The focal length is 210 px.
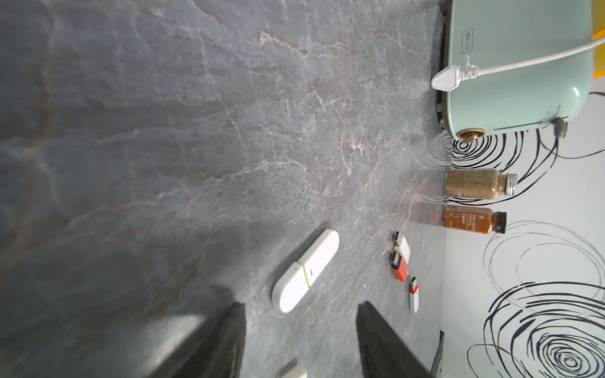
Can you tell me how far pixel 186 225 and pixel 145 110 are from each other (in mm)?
38

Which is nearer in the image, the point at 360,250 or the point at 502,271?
the point at 360,250

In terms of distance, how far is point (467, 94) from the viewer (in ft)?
1.087

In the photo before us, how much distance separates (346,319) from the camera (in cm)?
17.7

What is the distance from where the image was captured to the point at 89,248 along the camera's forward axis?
0.060 metres

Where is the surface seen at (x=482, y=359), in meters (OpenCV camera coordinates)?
(0.495, 0.427, 0.572)

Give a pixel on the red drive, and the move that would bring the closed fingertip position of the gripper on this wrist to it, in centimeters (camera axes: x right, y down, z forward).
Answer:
[399, 266], offset (11.6, 3.3, 15.4)

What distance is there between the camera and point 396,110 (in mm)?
232

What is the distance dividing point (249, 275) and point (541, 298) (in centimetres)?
72.9

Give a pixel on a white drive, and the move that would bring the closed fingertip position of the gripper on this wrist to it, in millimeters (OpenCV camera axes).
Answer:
[403, 246], offset (124, 12, 161)

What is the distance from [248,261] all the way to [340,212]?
0.083 m

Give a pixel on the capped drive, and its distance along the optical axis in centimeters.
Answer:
(306, 270), 12.1 centimeters

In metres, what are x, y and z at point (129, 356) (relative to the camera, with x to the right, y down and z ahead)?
(-0.056, 0.050, 0.069)

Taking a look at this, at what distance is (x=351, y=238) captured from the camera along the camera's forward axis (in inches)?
6.89

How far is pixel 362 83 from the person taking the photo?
0.565ft

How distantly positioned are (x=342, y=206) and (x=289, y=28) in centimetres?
11.1

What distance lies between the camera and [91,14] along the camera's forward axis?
0.189ft

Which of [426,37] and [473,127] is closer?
[426,37]

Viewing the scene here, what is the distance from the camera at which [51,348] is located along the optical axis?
0.184 feet

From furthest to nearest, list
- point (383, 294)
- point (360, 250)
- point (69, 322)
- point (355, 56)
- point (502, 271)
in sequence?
1. point (502, 271)
2. point (383, 294)
3. point (360, 250)
4. point (355, 56)
5. point (69, 322)
